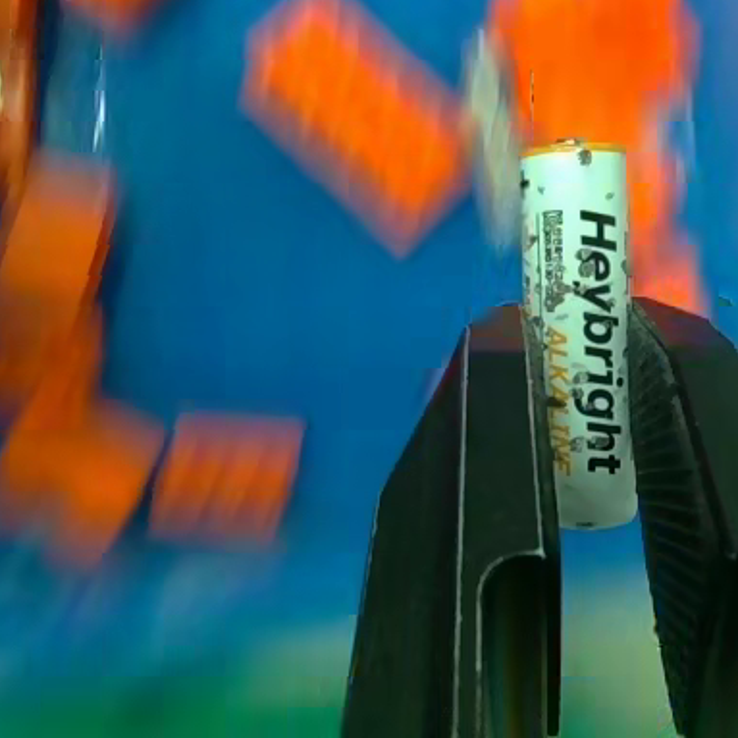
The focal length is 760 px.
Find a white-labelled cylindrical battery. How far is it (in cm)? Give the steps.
Pixel: (579, 334)
Edge pixels: (571, 141), (584, 528)
Span in the image = √((584 - 571)² + (528 - 141)²) = 387 px
Actual span ≈ 4.6 cm
Distance = focal length · actual span / span in the image = 760 · 4.6 / 387 = 9.0 cm
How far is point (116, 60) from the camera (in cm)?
19.1
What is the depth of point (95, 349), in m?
0.179
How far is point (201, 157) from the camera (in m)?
0.195
